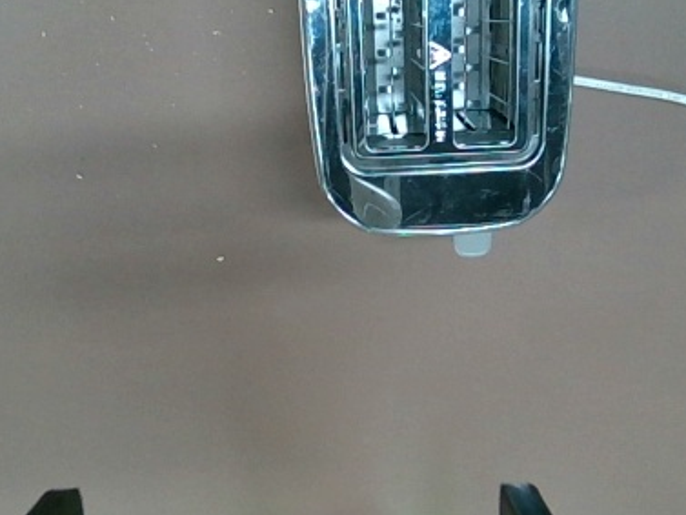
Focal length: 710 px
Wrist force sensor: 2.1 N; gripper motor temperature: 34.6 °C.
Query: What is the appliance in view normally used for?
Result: Toasting slices of bread.
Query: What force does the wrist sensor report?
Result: The wrist force sensor reports 2.1 N.
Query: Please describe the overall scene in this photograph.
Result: A shiny metallic two-slot toaster stands on a plain brownish-grey surface, with a pale cord leading off to the right. A few small light specks are scattered on the surface to the left. Two dark gripper tips are visible along the bottom edge of the view.
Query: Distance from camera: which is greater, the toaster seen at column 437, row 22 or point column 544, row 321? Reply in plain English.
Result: Point column 544, row 321 is the farther one.
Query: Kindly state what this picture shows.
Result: The picture shows a shiny two-slot toaster on a plain surface, viewed from above by a camera near a gripper.
